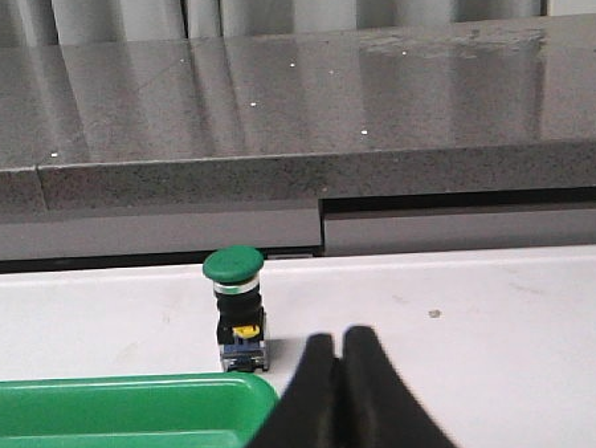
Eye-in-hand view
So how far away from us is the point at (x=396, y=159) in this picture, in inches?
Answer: 20.1
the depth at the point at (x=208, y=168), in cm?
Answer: 52.7
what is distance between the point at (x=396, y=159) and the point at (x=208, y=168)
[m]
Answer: 0.151
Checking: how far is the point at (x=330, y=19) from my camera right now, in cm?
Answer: 107.6
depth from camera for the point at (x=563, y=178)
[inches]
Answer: 19.9
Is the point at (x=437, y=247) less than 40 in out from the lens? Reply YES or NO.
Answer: YES
